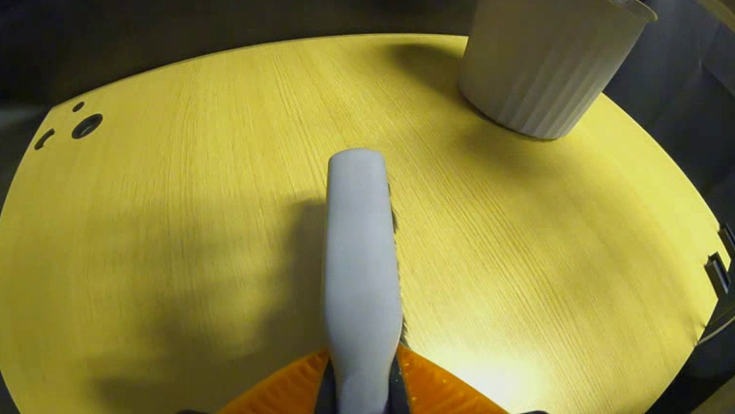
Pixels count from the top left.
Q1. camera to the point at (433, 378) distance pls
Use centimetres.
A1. About 10.0 cm.

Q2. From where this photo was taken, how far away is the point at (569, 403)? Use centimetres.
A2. About 13.8 cm.

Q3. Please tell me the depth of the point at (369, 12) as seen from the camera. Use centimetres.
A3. About 34.0 cm.

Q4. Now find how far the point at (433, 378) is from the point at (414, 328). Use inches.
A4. About 2.7 in.

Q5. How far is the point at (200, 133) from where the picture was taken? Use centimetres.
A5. About 24.5 cm.

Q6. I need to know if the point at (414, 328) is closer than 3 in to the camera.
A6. No.

